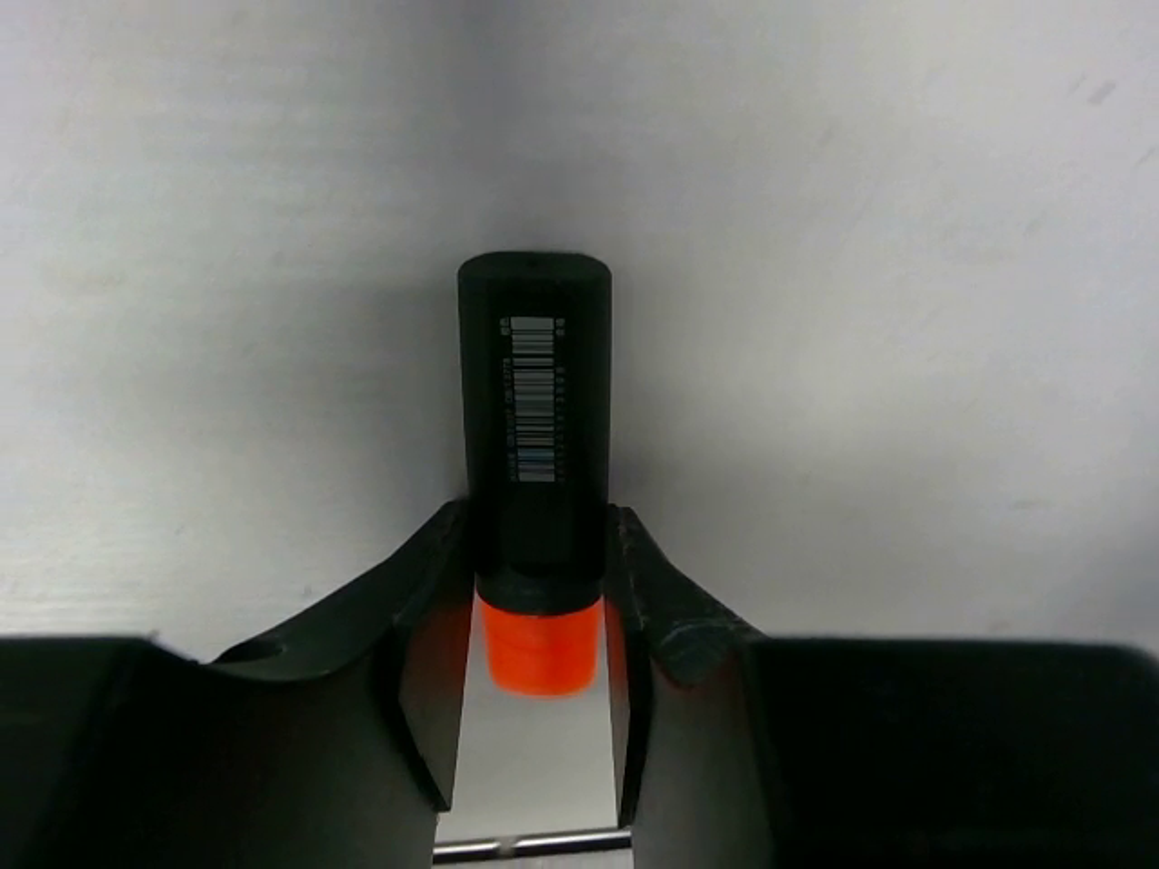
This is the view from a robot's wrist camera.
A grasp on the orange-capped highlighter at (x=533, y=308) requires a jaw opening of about 1.0 in.
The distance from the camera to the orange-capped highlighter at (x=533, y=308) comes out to 4.4 in.
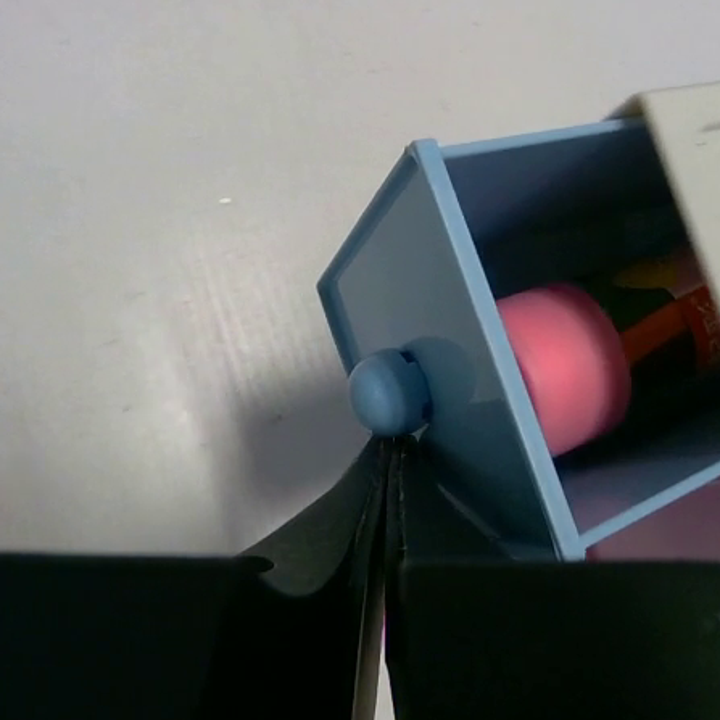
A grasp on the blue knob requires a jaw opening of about 0.7 in.
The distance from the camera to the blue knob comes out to 5.1 in.
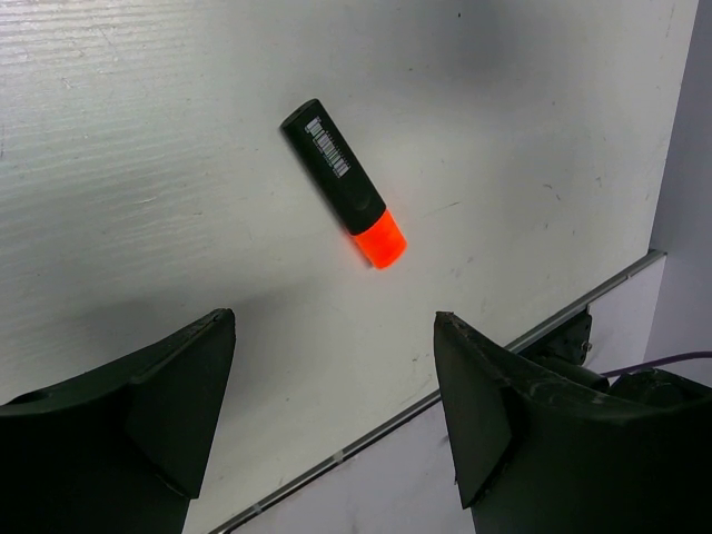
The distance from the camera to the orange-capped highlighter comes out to 8.4 in.
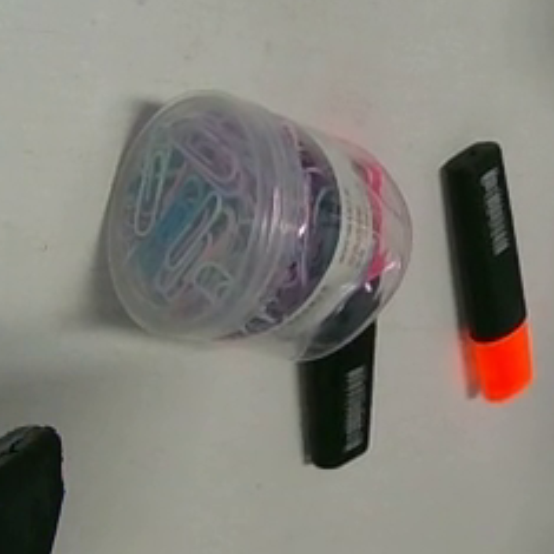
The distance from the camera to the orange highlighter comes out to 13.1 in.
